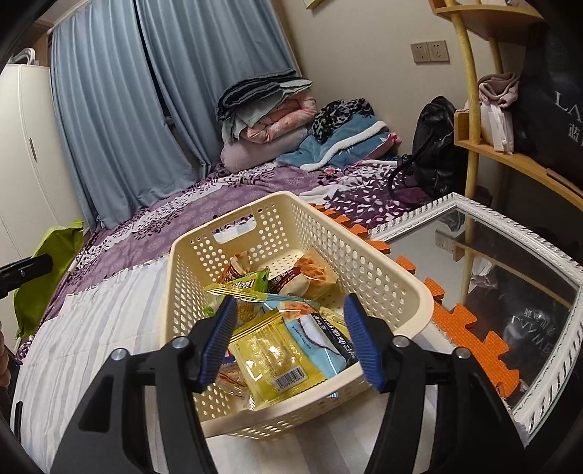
The distance between the lens and the point at (442, 220) is 14.3 in.
The distance from the camera to the point at (262, 337) comes out to 6.3 in.
The actual distance between the point at (262, 337) and the point at (213, 92) is close to 65.8 in.
